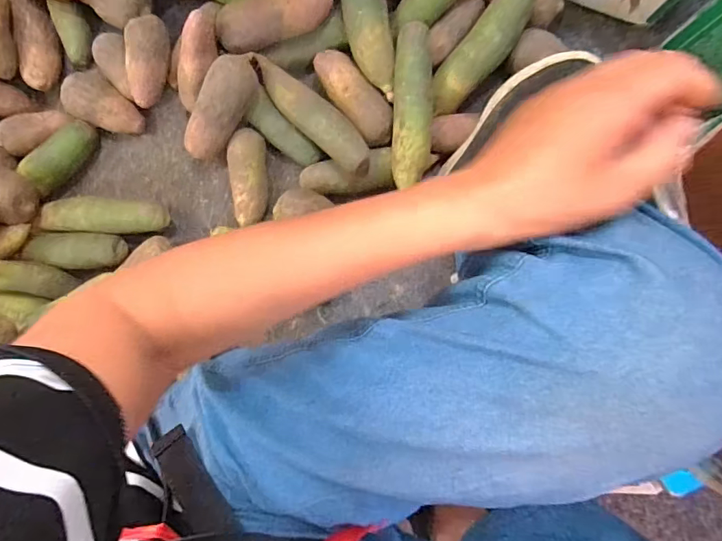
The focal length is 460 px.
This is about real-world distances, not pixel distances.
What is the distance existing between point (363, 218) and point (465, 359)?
8.9cm

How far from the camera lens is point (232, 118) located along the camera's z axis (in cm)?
59.8

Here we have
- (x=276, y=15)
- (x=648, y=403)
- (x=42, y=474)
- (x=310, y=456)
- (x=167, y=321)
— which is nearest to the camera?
(x=42, y=474)

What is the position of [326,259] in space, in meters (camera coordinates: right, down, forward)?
(-0.019, -0.007, 0.246)

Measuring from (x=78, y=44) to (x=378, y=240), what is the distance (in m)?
0.697

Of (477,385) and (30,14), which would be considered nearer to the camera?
(477,385)

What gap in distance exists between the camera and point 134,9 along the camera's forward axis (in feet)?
2.086

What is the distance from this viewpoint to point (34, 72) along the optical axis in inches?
25.22

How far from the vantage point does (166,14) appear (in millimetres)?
664

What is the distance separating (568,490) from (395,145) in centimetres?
45.8

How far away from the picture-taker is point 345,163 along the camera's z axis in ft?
1.940

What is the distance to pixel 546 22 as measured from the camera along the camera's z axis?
0.605 meters

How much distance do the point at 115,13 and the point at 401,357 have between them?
695 millimetres

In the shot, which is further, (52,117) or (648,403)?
(52,117)

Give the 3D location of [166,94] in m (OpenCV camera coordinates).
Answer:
(-0.305, -0.278, 0.674)

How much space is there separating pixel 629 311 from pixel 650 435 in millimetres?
51

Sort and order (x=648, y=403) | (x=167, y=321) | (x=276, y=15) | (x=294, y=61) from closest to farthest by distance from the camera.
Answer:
(x=648, y=403)
(x=167, y=321)
(x=276, y=15)
(x=294, y=61)

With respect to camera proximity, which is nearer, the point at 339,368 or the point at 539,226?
the point at 539,226

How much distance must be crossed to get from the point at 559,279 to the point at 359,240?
0.101m

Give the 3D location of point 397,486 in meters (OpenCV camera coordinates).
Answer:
(0.018, 0.115, 0.254)

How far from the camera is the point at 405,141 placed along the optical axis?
0.589 metres

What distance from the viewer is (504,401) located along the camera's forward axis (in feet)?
0.738

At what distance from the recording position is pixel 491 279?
10.15 inches
